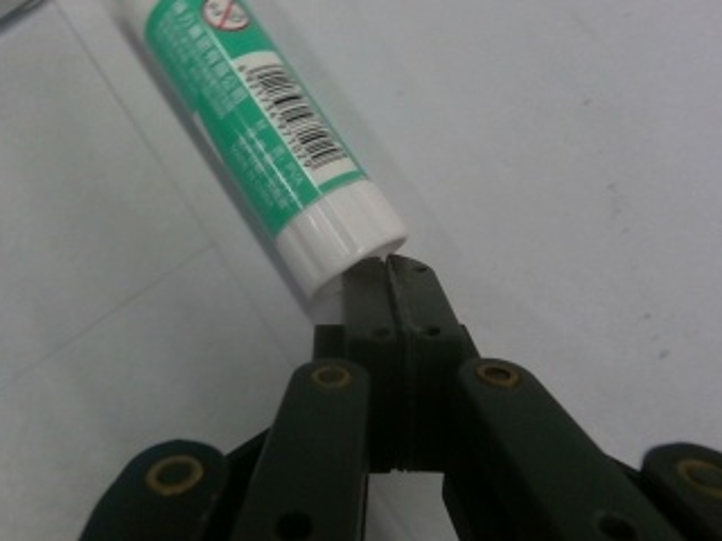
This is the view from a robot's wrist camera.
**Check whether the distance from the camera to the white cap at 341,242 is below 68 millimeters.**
no

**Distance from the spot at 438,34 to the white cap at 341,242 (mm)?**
68 millimeters

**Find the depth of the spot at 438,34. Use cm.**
12.8 centimeters

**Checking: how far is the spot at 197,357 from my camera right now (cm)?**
11.5 centimeters

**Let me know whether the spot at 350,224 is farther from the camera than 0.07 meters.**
yes

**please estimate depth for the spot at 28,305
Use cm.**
11.7 centimeters

